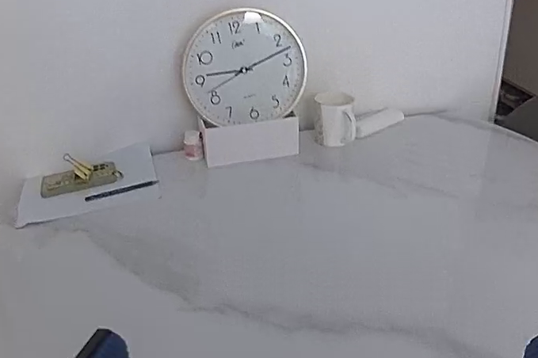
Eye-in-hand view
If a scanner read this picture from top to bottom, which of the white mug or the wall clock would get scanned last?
The white mug
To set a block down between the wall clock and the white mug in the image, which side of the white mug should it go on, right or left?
Left
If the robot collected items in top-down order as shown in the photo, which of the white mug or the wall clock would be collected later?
The white mug
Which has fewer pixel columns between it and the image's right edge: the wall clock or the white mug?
The white mug
